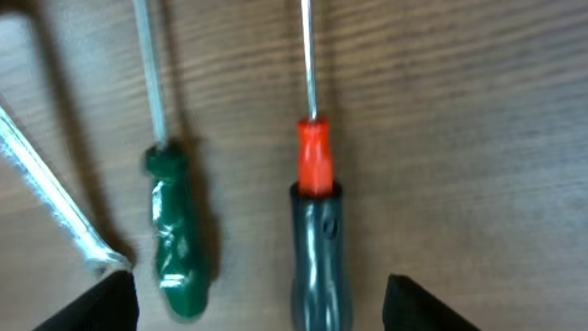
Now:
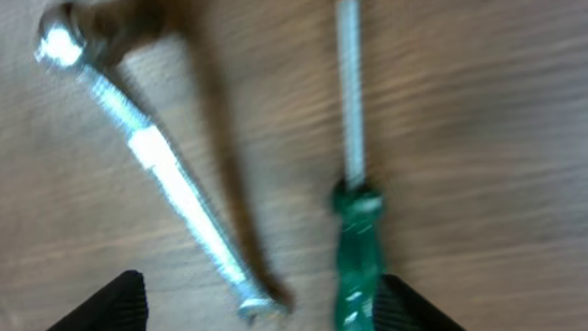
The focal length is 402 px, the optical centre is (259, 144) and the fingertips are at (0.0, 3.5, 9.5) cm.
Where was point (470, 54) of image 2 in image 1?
[246, 41]
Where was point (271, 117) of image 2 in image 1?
[99, 88]
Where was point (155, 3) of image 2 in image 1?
out of view
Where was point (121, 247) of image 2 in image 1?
out of view
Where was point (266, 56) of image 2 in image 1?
[90, 34]
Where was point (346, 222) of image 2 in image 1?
[156, 180]
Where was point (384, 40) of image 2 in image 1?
[179, 25]
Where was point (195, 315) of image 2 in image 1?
[56, 269]
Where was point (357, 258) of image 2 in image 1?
[167, 211]
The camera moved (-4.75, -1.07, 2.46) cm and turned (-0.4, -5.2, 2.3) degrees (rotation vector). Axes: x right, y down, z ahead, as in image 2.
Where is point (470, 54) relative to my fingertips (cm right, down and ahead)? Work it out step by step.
Match in image 1: (246, 41)
Lens distortion: small
Corrected for the turn = (246, 41) rotated by (0.4, 5.2, -2.3) degrees = (278, 38)
Disparity in x = 278 - 470 = -192 px
Pixels from centre = 278 - 259 = 19 px
Depth = (focal length × move right - pixels from centre × move ahead) / disparity = (402 × (-4.75) - 19 × 2.46) / (-192) = (-1909.5 - 46.74) / (-192) = -1956.24 / (-192) = 10.2 cm
Right of the camera = (x - centre x) × depth / focal length = (470 - 259) × 10.2 / 402 = 5.4 cm
Down from the camera = (y - centre y) × depth / focal length = (54 - 144) × 10.2 / 402 = -2.3 cm
Offset = (right, down, depth) - fingertips = (5.4, -2.3, 10.2) - (0.0, 3.5, 9.5) = (5.4, -5.8, 0.7) cm
Is that point where the fingertips would close? no
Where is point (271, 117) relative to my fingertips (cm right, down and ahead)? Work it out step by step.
Match in image 1: (99, 88)
Lens distortion: small
Corrected for the turn = (99, 88) rotated by (0.4, 5.2, -2.3) degrees = (138, 92)
Disparity in x = 138 - 271 = -133 px
Pixels from centre = 138 - 259 = -121 px
Depth = (focal length × move right - pixels from centre × move ahead) / disparity = (402 × (-4.75) - (-121) × 2.46) / (-133) = (-1909.5 - (-297.66)) / (-133) = -1611.84 / (-133) = 12.1 cm
Right of the camera = (x - centre x) × depth / focal length = (271 - 259) × 12.1 / 402 = 0.4 cm
Down from the camera = (y - centre y) × depth / focal length = (117 - 144) × 12.1 / 402 = -0.8 cm
Offset = (right, down, depth) - fingertips = (0.4, -0.8, 12.1) - (0.0, 3.5, 9.5) = (0.4, -4.3, 2.6) cm
Is that point where the fingertips would close? no
